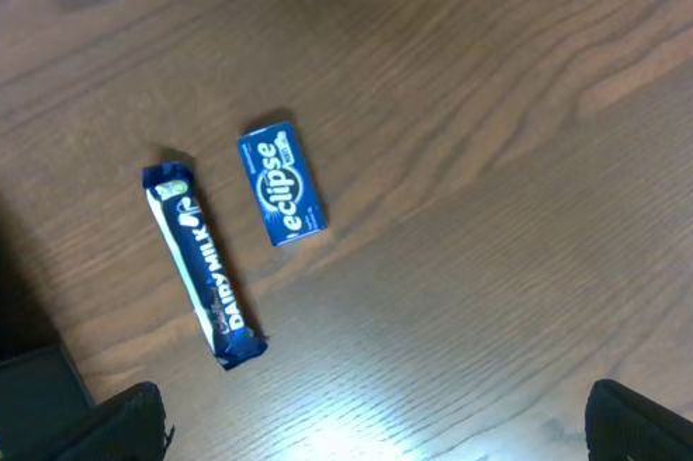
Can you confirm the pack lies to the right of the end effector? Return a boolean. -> False
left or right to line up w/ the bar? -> Left.
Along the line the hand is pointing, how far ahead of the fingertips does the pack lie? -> 22.4 cm.
